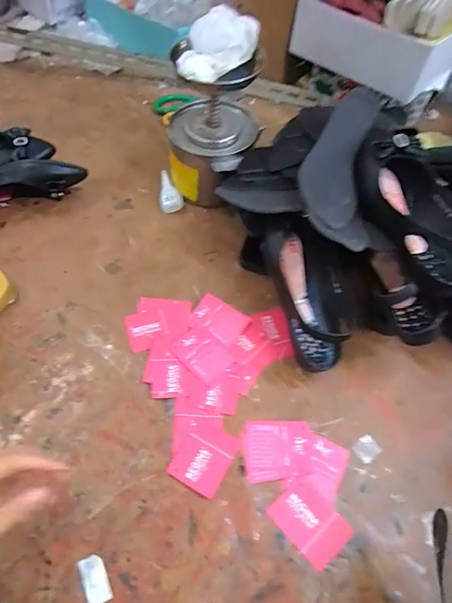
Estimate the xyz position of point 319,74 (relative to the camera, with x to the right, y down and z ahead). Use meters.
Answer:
(0.190, -0.467, 0.887)

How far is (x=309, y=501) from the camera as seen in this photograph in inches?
18.49

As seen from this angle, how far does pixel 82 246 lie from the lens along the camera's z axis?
0.652m

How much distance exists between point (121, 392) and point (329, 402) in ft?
0.836

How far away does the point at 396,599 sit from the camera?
43.2 cm

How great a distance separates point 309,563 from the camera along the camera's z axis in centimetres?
43.7

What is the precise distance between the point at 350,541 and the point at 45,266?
0.521 metres

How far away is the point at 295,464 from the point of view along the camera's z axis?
1.602ft

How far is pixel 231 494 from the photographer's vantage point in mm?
466

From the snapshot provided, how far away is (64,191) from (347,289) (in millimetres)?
466

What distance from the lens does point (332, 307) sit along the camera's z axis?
567 mm

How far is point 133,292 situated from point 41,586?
348 mm

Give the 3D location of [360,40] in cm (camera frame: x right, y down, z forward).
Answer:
(23.6, -46.1, 76.6)

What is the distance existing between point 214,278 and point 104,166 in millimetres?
349

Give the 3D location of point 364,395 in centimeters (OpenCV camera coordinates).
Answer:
(17.0, 11.6, 54.5)

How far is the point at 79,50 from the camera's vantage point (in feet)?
2.857

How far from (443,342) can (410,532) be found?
25.5cm

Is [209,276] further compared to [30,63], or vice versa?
[30,63]

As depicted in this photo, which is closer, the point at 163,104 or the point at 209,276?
the point at 209,276

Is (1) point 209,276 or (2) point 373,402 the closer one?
(2) point 373,402

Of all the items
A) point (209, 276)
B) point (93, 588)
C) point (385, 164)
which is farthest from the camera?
point (209, 276)

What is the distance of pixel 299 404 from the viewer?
53.1cm

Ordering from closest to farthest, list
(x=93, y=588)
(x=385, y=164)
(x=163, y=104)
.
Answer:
(x=93, y=588) < (x=385, y=164) < (x=163, y=104)
